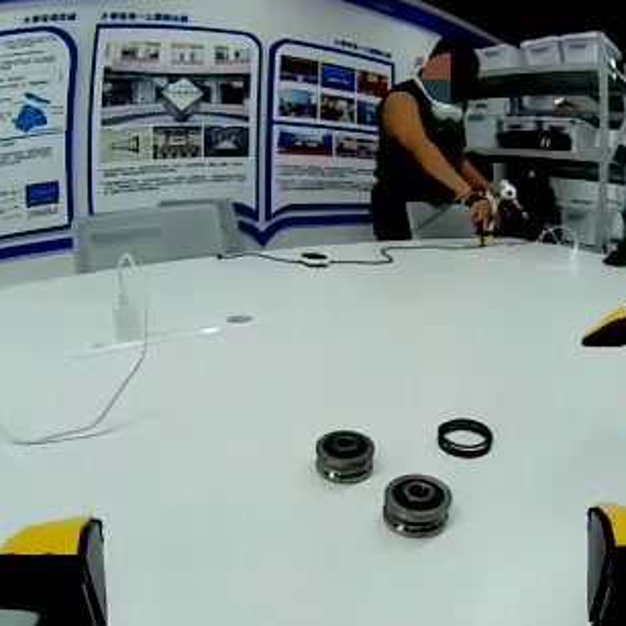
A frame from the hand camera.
Q1. Depth to the wheels, please. [mm] Return JSON.
A1. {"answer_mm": 283}

Q2. Give me the width of one of the wheels, please. [mm] Return JSON.
A2. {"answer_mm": 39}

